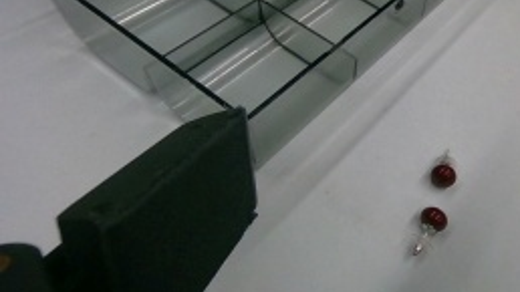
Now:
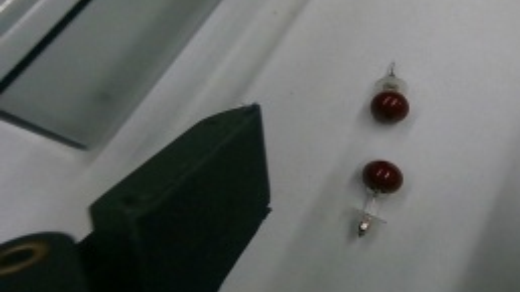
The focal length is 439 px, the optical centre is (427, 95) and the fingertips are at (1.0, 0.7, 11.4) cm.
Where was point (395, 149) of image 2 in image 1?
[445, 203]
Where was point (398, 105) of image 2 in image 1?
[449, 175]
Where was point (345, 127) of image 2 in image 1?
[411, 185]
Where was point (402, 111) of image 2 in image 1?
[451, 179]
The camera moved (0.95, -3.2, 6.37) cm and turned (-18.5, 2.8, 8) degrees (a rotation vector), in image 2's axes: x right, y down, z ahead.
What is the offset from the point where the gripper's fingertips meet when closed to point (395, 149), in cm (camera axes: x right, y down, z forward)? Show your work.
In image 1: (445, 203)
Lens distortion: small
Corrected for the turn = (445, 203) rotated by (18.5, -2.8, -8) degrees = (428, 57)
Shift in y = 57 − 149 = -92 px
Pixels from centre = 57 − 95 = -38 px
Depth = (focal length × move down − pixels from centre × move ahead) / shift = (439 × (-3.2) − (-38) × 6.37) / (-92) = (-1404.8 − (-242.06)) / (-92) = -1162.74 / (-92) = 12.6 cm
Right of the camera = (x − centre x) × depth / focal length = (395 − 427) × 12.6 / 439 = -0.9 cm
Down from the camera = (y − centre y) × depth / focal length = (149 − 95) × 12.6 / 439 = 1.5 cm
Offset = (right, down, depth) − fingertips = (-0.9, 1.5, 12.6) − (1.0, 0.7, 11.4) = (-1.9, 0.8, 1.2) cm
If I closed now, would that point be between the fingertips? maybe
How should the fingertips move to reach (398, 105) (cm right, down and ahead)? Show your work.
In image 1: (449, 175)
Lens distortion: small
Corrected for the turn = (449, 175) rotated by (18.5, -2.8, -8) degrees = (428, 30)
Shift in y = 30 − 105 = -75 px
Pixels from centre = 30 − 95 = -65 px
Depth = (focal length × move down − pixels from centre × move ahead) / shift = (439 × (-3.2) − (-65) × 6.37) / (-75) = (-1404.8 − (-414.05)) / (-75) = -990.75 / (-75) = 13.2 cm
Right of the camera = (x − centre x) × depth / focal length = (398 − 427) × 13.2 / 439 = -0.9 cm
Down from the camera = (y − centre y) × depth / focal length = (105 − 95) × 13.2 / 439 = 0.3 cm
Offset = (right, down, depth) − fingertips = (-0.9, 0.3, 13.2) − (1.0, 0.7, 11.4) = (-1.9, -0.4, 1.8) cm
If I closed now, would that point be between the fingertips? no
